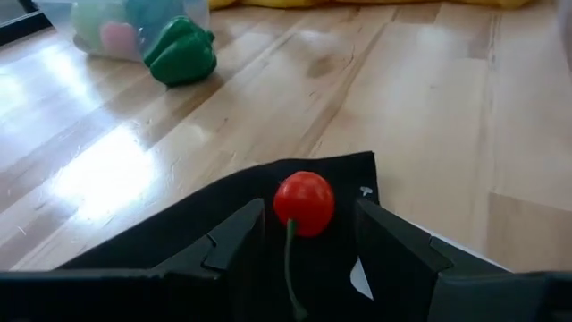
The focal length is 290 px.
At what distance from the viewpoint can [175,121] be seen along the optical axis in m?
0.20

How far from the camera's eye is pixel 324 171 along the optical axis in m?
0.14

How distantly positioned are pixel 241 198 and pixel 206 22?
261 millimetres

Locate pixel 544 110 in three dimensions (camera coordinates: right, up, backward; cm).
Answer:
(13.9, 2.9, -15.5)

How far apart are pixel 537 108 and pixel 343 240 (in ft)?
0.45

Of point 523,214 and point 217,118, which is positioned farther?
point 217,118

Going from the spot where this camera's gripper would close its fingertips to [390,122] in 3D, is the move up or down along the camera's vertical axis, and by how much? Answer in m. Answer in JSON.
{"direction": "up", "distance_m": 0.043}

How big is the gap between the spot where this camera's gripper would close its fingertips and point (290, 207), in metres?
0.01

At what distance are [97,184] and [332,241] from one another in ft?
0.45

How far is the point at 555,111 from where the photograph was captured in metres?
0.15

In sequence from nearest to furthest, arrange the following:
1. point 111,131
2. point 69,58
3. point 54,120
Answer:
point 111,131, point 54,120, point 69,58

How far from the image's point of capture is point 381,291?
0.08 m

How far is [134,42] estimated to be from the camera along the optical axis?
267mm

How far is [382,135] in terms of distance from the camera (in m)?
0.16

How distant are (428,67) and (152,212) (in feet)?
0.66

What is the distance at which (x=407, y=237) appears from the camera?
0.07 m

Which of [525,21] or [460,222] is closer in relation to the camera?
[460,222]

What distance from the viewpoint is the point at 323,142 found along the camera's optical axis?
0.530 ft

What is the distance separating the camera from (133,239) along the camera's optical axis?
4.47 inches

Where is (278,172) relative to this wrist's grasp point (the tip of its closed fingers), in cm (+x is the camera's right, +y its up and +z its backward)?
(-1.5, 1.5, -2.9)

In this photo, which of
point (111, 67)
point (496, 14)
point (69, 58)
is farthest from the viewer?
point (69, 58)

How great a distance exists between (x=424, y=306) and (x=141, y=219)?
0.13 m

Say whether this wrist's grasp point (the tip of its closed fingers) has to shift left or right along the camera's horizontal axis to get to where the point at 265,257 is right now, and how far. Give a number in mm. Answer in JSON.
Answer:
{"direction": "left", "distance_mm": 18}

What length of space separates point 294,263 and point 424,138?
3.82 inches

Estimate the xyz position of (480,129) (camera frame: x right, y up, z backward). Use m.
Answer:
(0.101, 0.018, -0.151)

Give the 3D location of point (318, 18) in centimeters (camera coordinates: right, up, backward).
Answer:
(3.3, 15.5, -30.6)
